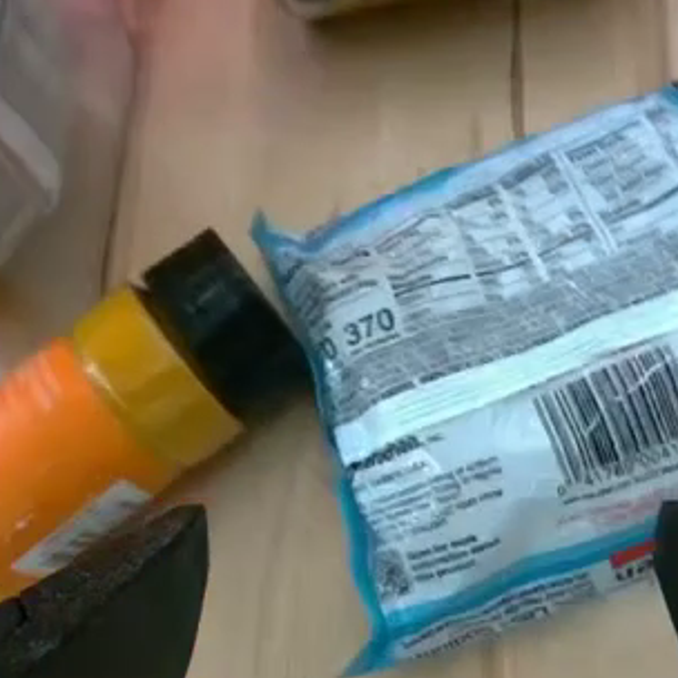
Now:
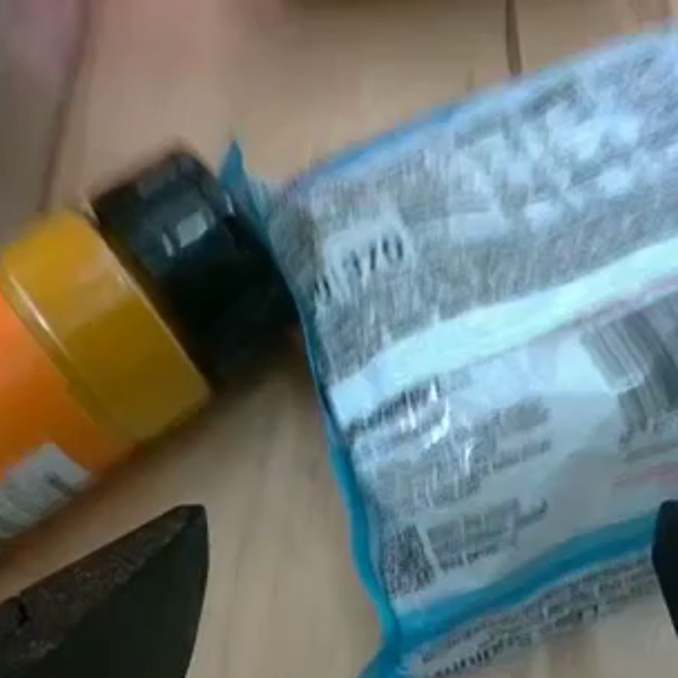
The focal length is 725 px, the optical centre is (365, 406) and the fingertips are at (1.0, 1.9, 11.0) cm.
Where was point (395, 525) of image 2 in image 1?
[383, 544]
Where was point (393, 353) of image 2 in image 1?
[383, 407]
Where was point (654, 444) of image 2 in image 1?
[587, 492]
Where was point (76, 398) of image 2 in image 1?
[136, 441]
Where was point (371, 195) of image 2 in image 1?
[371, 260]
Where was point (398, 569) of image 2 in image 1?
[384, 579]
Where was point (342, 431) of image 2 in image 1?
[344, 465]
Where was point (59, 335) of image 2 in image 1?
[120, 396]
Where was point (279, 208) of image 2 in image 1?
[296, 269]
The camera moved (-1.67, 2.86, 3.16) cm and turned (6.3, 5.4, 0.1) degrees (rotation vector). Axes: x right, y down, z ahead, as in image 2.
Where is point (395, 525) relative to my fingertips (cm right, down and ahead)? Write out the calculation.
Same point in image 1: (383, 544)
Lens distortion: small
Corrected for the turn = (383, 544) rotated by (-6.3, -5.4, -0.1) degrees = (314, 629)
Shift in y = 629 − 525 = 104 px
Pixels from centre = 629 − 406 = 223 px
Depth = (focal length × move down − pixels from centre × move ahead) ÷ shift = (725 × 2.86 − 223 × 3.16) ÷ 104 = (2073.5 − 704.68) ÷ 104 = 1368.82 ÷ 104 = 13.2 cm
Right of the camera = (x − centre x) × depth ÷ focal length = (395 − 365) × 13.2 ÷ 725 = 0.5 cm
Down from the camera = (y − centre y) × depth ÷ focal length = (525 − 406) × 13.2 ÷ 725 = 2.2 cm
Offset = (right, down, depth) − fingertips = (0.5, 2.2, 13.2) − (1.0, 1.9, 11.0) = (-0.5, 0.3, 2.2) cm
Between the fingers? no
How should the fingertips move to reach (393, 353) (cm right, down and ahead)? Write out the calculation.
Same point in image 1: (383, 407)
Lens distortion: small
Corrected for the turn = (383, 407) rotated by (-6.3, -5.4, -0.1) degrees = (314, 487)
Shift in y = 487 − 353 = 134 px
Pixels from centre = 487 − 406 = 81 px
Depth = (focal length × move down − pixels from centre × move ahead) ÷ shift = (725 × 2.86 − 81 × 3.16) ÷ 134 = (2073.5 − 255.96) ÷ 134 = 1817.54 ÷ 134 = 13.6 cm
Right of the camera = (x − centre x) × depth ÷ focal length = (393 − 365) × 13.6 ÷ 725 = 0.5 cm
Down from the camera = (y − centre y) × depth ÷ focal length = (353 − 406) × 13.6 ÷ 725 = -1.0 cm
Offset = (right, down, depth) − fingertips = (0.5, -1.0, 13.6) − (1.0, 1.9, 11.0) = (-0.5, -2.9, 2.6) cm
Between the fingers? no
